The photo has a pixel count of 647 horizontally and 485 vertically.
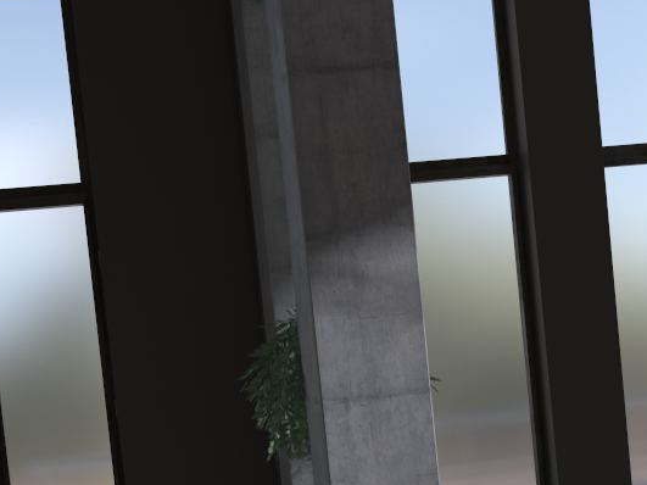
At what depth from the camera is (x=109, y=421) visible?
6.37m

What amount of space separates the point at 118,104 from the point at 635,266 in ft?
11.7

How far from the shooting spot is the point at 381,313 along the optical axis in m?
4.79

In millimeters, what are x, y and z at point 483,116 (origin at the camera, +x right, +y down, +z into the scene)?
(1039, -802, 7372)

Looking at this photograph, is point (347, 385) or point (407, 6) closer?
point (347, 385)

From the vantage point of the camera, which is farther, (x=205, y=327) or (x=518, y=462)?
(x=518, y=462)

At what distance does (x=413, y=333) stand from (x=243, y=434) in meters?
1.85

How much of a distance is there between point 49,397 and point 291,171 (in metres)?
2.44

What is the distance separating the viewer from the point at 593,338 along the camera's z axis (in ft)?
23.2

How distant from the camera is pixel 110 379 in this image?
6.44 metres

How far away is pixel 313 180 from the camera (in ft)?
15.8

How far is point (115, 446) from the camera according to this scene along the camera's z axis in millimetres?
6354

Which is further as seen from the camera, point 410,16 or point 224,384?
point 410,16

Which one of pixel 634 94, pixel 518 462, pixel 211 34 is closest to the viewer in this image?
pixel 211 34

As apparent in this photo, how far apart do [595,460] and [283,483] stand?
2.21 meters

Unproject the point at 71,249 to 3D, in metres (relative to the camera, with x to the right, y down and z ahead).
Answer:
(-1.54, 0.04, 6.55)

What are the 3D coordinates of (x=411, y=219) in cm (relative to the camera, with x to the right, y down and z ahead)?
(39, -9, 487)

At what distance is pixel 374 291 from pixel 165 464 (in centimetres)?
208

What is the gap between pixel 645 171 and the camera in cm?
753

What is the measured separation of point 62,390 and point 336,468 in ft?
7.94

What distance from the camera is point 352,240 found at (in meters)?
4.81

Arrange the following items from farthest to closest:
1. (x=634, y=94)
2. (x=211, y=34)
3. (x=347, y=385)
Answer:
(x=634, y=94)
(x=211, y=34)
(x=347, y=385)

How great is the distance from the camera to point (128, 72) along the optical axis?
6449mm
